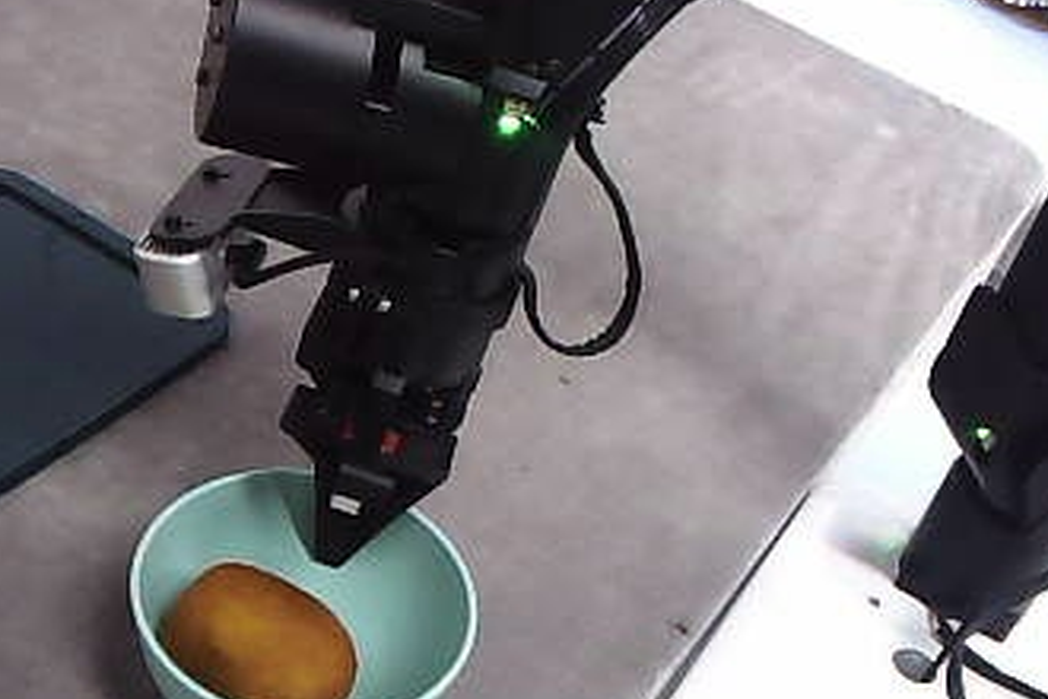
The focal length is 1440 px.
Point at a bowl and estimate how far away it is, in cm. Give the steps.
Position in the image: (401, 595)
Edges: (134, 619), (474, 619)
Apparent size = 474 - 134 = 340 px
Real size ≈ 11.9 cm
Depth = focal length · real size / apparent size = 1440 · 11.9 / 340 = 50.4 cm
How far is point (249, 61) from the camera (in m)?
0.39
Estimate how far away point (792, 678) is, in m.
0.60
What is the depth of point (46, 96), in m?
0.78
